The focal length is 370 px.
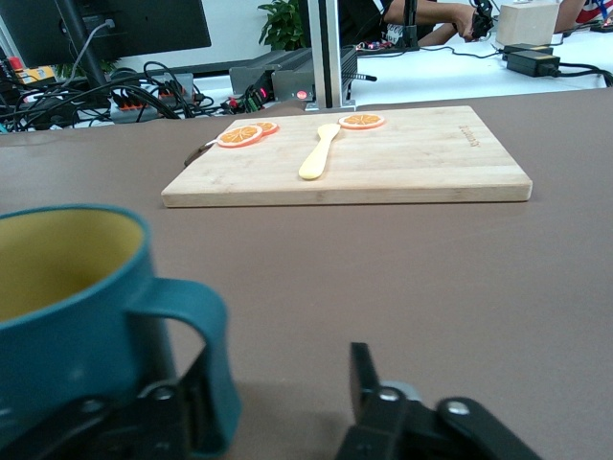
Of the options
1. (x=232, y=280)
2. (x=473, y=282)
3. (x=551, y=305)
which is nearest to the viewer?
(x=551, y=305)

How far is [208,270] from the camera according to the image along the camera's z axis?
270mm

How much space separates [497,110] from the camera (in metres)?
0.511

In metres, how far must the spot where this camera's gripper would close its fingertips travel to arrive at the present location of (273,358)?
0.034

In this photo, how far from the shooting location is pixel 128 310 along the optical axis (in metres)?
0.109

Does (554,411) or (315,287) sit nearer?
(554,411)

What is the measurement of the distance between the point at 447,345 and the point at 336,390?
63 millimetres

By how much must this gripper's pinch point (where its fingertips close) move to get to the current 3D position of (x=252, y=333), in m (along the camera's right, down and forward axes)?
(-0.022, -0.005, 0.050)

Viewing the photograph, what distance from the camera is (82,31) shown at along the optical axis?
30.21 inches

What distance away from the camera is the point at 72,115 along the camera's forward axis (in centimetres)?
75.0

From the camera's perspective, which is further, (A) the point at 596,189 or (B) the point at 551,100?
(B) the point at 551,100

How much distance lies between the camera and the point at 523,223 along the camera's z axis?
0.279 metres

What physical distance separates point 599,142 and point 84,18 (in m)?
0.960

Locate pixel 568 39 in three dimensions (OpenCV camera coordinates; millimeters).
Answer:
(682, -512, 971)

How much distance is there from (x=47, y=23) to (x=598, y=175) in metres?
1.022

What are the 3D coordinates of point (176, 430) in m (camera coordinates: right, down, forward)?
(-0.034, 0.050, 0.094)

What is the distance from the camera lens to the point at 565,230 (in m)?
0.266

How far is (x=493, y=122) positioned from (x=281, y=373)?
43.8 centimetres

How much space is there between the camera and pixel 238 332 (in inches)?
8.52

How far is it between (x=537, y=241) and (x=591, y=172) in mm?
140

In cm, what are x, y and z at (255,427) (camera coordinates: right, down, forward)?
(-2.4, 8.7, 16.6)

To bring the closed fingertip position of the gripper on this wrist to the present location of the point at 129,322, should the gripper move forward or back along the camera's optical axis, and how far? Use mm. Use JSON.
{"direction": "back", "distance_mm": 53}

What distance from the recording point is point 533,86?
62.5 centimetres

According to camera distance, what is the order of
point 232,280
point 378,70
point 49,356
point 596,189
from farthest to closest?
point 378,70 > point 596,189 > point 232,280 > point 49,356

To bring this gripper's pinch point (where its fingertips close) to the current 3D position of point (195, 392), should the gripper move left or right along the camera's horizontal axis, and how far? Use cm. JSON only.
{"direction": "left", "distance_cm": 2.8}

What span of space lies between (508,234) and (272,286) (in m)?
0.174

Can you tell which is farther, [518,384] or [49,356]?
[518,384]
